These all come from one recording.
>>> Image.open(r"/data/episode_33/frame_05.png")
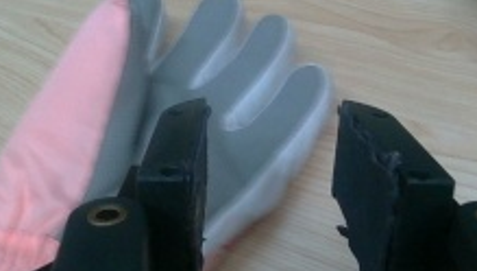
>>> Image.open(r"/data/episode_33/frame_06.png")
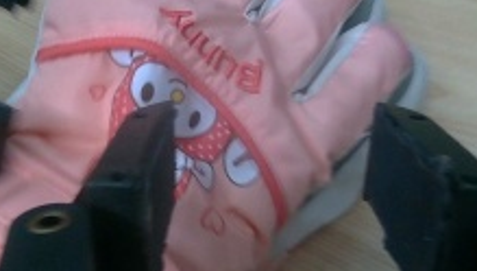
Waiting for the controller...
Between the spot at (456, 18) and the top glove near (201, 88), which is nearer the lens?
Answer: top glove near (201, 88)
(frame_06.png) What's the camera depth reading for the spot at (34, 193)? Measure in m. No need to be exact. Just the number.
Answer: 0.10
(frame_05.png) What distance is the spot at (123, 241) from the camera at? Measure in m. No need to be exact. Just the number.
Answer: 0.06
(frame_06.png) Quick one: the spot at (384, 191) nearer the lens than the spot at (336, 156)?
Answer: yep
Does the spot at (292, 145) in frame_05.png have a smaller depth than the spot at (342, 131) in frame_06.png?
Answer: nope
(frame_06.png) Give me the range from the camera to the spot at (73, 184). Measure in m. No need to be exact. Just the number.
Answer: 0.11
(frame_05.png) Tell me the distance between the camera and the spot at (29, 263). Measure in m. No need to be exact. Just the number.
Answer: 0.15
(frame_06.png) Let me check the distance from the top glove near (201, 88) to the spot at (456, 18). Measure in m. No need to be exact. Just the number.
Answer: 0.14
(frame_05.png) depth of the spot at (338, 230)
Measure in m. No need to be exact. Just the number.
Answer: 0.18
